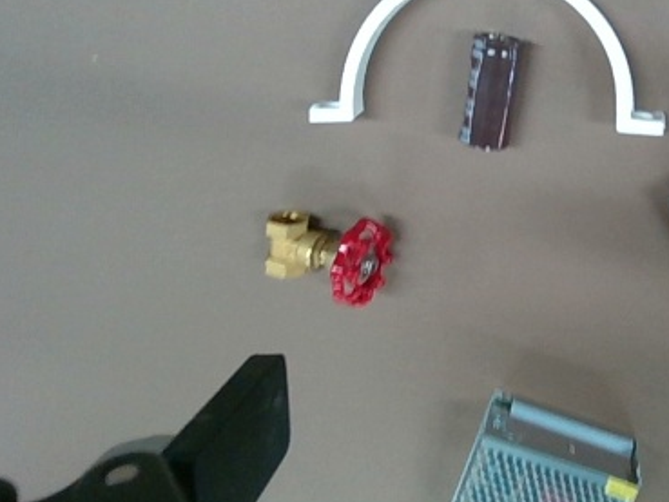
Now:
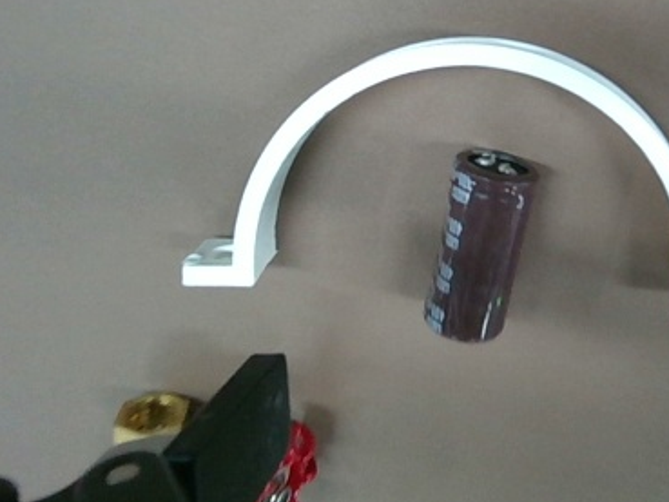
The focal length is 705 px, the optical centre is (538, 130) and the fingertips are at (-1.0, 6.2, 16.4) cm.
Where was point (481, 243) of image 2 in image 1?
[491, 83]
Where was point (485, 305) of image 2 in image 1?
[496, 124]
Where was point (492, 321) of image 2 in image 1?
[501, 136]
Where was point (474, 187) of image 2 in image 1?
[485, 48]
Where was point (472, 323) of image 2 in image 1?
[488, 135]
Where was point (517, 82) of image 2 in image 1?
out of view
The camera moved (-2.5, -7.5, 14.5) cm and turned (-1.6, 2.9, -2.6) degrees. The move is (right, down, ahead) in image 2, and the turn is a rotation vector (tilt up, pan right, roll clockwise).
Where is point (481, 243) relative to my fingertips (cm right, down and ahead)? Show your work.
In image 1: (491, 83)
Lens distortion: small
Corrected for the turn = (491, 83) rotated by (1.6, -2.9, 2.6) degrees = (458, 60)
Disparity in y = 60 - 243 = -183 px
Pixels from centre = 60 - 130 = -70 px
Depth = (focal length * move down - pixels from centre * move ahead) / disparity = (705 * (-7.5) - (-70) * 14.5) / (-183) = (-5287.5 - (-1015)) / (-183) = -4272.5 / (-183) = 23.3 cm
Right of the camera = (x - centre x) * depth / focal length = (481 - 538) * 23.3 / 705 = -1.9 cm
Down from the camera = (y - centre y) * depth / focal length = (243 - 130) * 23.3 / 705 = 3.7 cm
From the fingertips = (right, down, depth) - fingertips = (-1.9, 3.7, 23.3) - (-1.0, 6.2, 16.4) = (-0.9, -2.5, 6.9) cm
Between the fingers? no
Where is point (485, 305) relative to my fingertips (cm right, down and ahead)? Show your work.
In image 1: (496, 124)
Lens distortion: small
Corrected for the turn = (496, 124) rotated by (1.6, -2.9, 2.6) degrees = (461, 102)
Disparity in y = 102 - 305 = -203 px
Pixels from centre = 102 - 130 = -28 px
Depth = (focal length * move down - pixels from centre * move ahead) / disparity = (705 * (-7.5) - (-28) * 14.5) / (-203) = (-5287.5 - (-406)) / (-203) = -4881.5 / (-203) = 24.0 cm
Right of the camera = (x - centre x) * depth / focal length = (485 - 538) * 24.0 / 705 = -1.8 cm
Down from the camera = (y - centre y) * depth / focal length = (305 - 130) * 24.0 / 705 = 6.0 cm
From the fingertips = (right, down, depth) - fingertips = (-1.8, 6.0, 24.0) - (-1.0, 6.2, 16.4) = (-0.8, -0.2, 7.6) cm
Between the fingers? no
